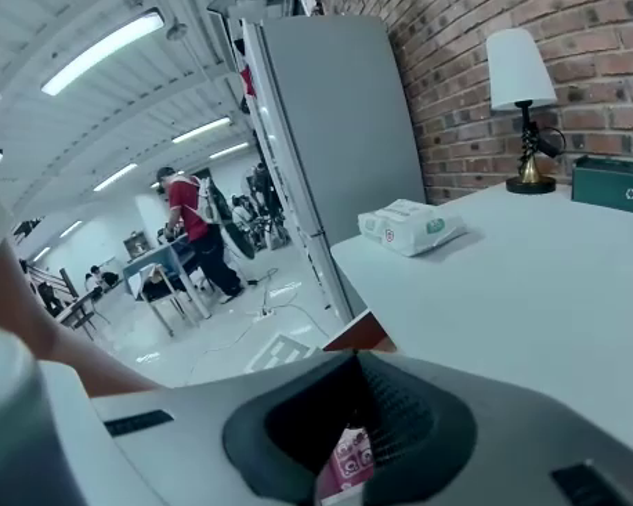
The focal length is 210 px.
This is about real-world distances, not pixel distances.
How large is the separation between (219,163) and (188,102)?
143.1 cm

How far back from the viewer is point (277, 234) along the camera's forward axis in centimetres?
349.6

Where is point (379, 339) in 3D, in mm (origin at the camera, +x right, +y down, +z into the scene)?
(150, 216, 479)

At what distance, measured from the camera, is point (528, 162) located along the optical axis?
1.069ft

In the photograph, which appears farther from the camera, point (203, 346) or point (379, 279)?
point (203, 346)

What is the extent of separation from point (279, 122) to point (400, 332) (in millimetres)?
736

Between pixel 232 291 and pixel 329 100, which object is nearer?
pixel 329 100

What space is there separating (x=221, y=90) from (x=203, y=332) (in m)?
3.92

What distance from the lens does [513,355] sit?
10.8 cm

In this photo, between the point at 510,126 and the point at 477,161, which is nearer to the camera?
the point at 510,126

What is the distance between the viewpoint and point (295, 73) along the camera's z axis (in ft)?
1.99

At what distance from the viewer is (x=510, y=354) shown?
111mm

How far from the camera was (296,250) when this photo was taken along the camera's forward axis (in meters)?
2.99

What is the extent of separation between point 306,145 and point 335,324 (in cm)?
109.3

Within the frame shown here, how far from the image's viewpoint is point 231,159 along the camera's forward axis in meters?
4.31

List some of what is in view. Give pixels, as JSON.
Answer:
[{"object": "pack", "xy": [353, 462]}]

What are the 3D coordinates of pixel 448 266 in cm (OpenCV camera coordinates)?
(17.1, 1.9, 23.7)

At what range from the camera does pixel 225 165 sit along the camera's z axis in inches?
170.00
